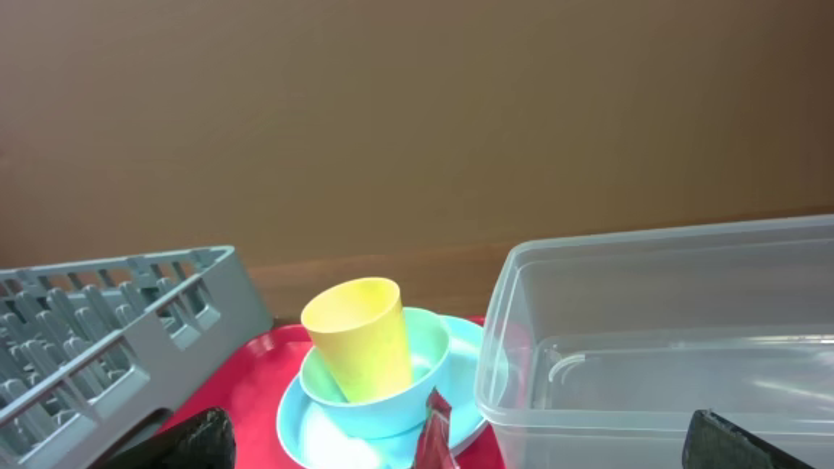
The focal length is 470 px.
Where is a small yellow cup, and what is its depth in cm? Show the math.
Pixel: (362, 330)
Opposite edges: (319, 348), (405, 331)
Size in the image = sqrt((405 - 319)^2 + (348 - 331)^2) = 88 px
Actual size ≈ 6.2 cm
Depth = focal length * actual size / size in the image = 470 * 6.2 / 88 = 33.1 cm
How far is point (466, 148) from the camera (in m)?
0.586
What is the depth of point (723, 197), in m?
0.564
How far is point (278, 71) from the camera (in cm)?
57.8
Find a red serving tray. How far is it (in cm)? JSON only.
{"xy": [242, 390], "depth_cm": 43.4}
